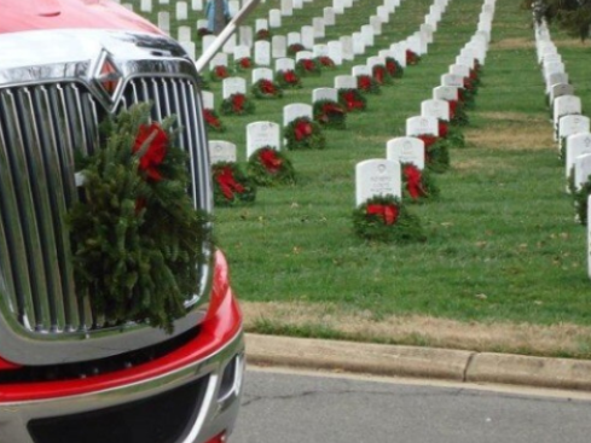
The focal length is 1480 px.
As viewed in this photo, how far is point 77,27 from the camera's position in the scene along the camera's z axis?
4439mm

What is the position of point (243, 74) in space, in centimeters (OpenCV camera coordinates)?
(-105, -299, 2987)

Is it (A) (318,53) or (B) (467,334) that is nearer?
(B) (467,334)

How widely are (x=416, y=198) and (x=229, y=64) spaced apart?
1855 centimetres

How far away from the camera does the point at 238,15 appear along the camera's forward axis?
577 centimetres

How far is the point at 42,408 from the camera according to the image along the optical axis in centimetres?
408

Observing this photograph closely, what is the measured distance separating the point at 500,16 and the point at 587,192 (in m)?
30.0

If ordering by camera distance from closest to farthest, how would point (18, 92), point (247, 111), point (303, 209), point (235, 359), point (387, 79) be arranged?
point (18, 92)
point (235, 359)
point (303, 209)
point (247, 111)
point (387, 79)

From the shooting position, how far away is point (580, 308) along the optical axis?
8955 millimetres

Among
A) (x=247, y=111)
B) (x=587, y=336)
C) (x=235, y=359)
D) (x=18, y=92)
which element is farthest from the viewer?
(x=247, y=111)

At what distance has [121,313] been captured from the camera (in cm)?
427

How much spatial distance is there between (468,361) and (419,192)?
5.62m

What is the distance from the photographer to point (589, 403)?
7426mm

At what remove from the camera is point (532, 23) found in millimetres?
20987

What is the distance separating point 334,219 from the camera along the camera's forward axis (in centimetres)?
1256

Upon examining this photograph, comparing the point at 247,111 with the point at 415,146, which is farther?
the point at 247,111

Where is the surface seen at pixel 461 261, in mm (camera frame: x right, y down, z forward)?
(1180, 284, 10545)

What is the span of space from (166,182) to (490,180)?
37.5ft

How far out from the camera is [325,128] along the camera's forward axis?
21.0 meters

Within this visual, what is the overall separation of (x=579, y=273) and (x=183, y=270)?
603 cm

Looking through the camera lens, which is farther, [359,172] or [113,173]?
[359,172]

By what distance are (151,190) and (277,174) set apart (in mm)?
11142

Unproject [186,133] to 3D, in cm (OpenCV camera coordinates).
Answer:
(-35, -28, 473)
